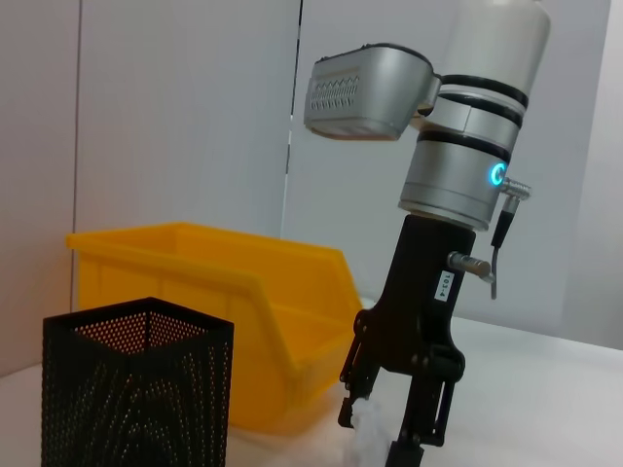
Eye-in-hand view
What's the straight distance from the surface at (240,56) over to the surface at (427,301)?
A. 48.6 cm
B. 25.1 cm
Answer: A. 48.6 cm
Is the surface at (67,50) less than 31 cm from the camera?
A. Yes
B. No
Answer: B. No
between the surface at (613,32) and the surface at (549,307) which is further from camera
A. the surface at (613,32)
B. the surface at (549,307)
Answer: A. the surface at (613,32)
